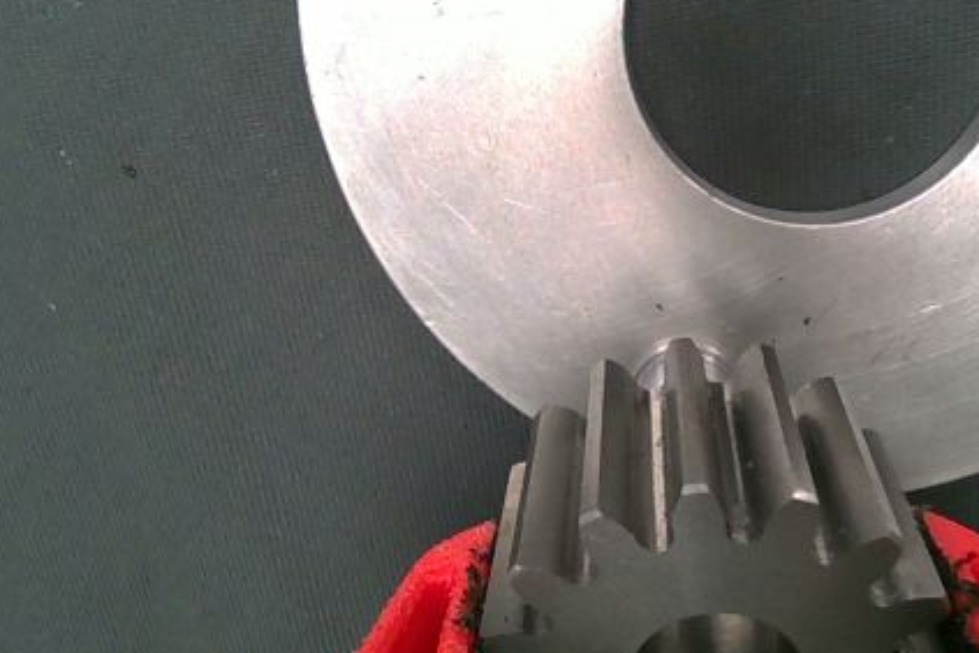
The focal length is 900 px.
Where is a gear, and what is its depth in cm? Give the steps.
Location: (716, 593)
Edges: (490, 572), (941, 589)
Apparent size = sqrt((941 - 490)**2 + (589 - 572)**2) = 451 px
Real size ~ 4.0 cm
Distance = focal length * real size / apparent size = 900 * 4.0 / 451 = 8.0 cm
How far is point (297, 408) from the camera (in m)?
0.145
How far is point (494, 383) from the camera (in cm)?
13.3
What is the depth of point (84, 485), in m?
0.154
